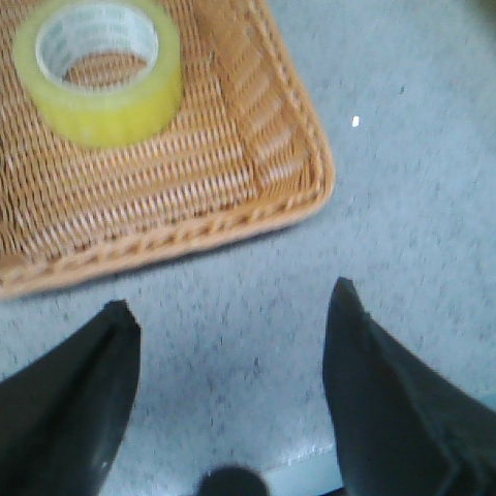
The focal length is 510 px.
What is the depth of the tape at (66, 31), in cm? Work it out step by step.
Actual span ≈ 10.5 cm
Opposite edges: (18, 73), (181, 73)
Span in pixels = 181 - 18 = 163 px
Depth = focal length · actual span / span in pixels = 510 · 10.5 / 163 = 32.9 cm
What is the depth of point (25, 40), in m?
0.342
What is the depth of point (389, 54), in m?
0.440
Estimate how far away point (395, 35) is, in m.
0.449
